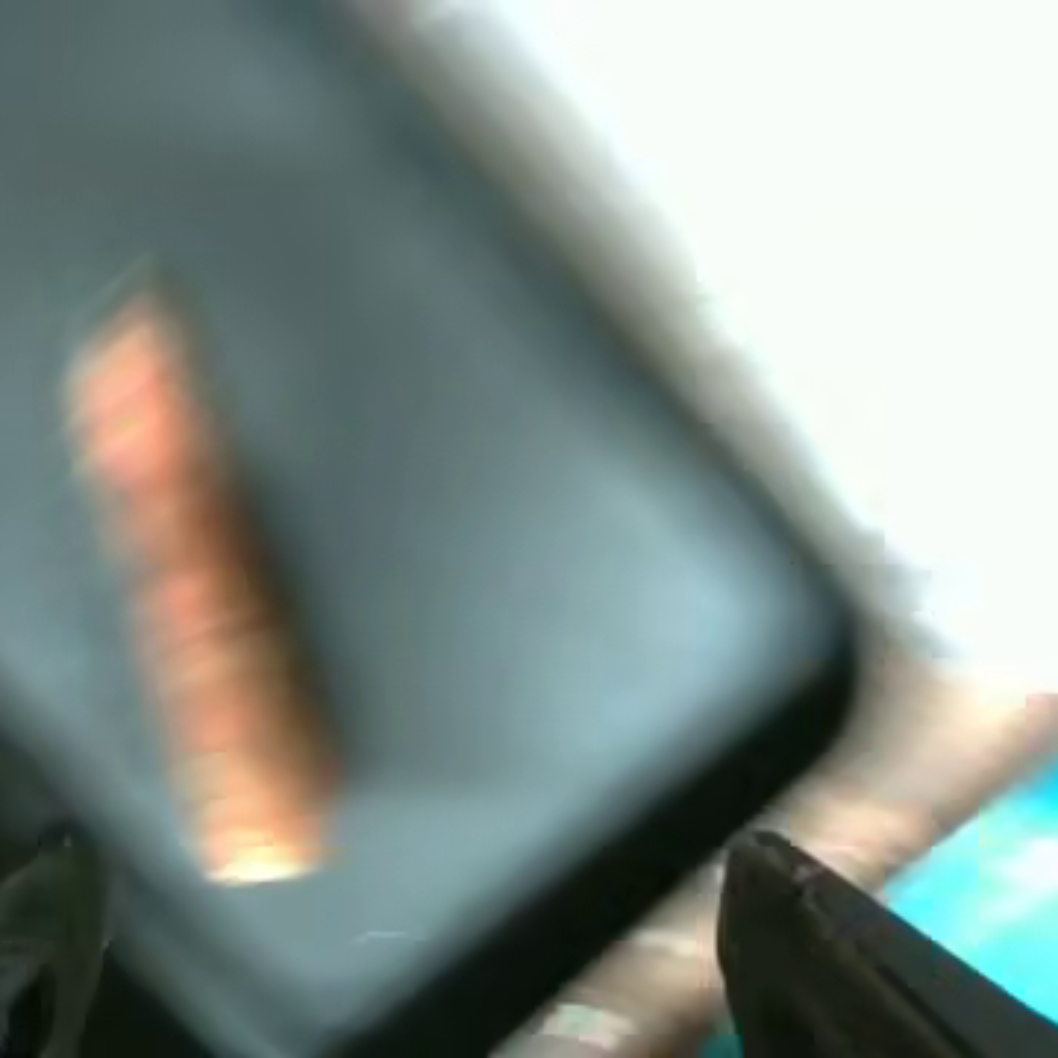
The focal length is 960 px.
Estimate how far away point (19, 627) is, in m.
0.217
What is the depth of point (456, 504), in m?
0.216
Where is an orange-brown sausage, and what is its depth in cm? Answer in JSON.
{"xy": [195, 592], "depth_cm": 19.8}
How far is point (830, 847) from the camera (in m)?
0.226
